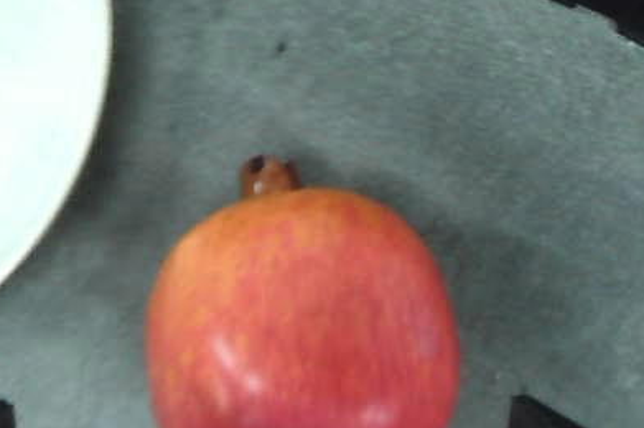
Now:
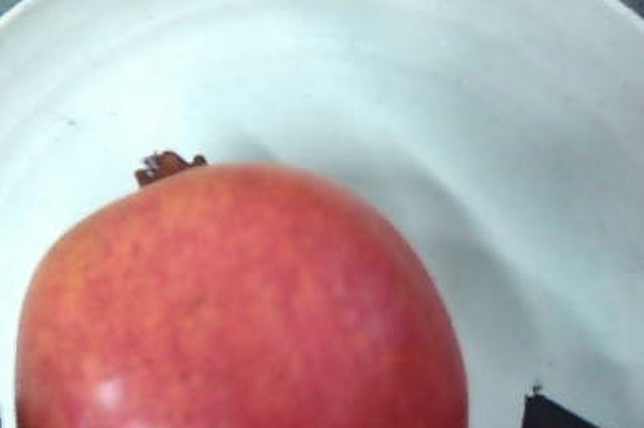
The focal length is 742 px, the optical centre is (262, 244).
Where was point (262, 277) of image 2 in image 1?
moved
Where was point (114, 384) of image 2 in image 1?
moved
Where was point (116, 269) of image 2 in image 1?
moved
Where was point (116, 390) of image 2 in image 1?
moved
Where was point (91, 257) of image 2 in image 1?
moved
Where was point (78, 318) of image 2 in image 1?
moved
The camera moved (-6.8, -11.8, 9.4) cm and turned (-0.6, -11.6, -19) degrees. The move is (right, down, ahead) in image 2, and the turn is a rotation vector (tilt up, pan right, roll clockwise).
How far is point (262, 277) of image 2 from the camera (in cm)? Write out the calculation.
In image 1: it moved, so can't triangulate
Depth by eye ≈ 10.0 cm
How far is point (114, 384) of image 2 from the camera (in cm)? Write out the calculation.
In image 1: it moved, so can't triangulate
Depth by eye ≈ 9.5 cm
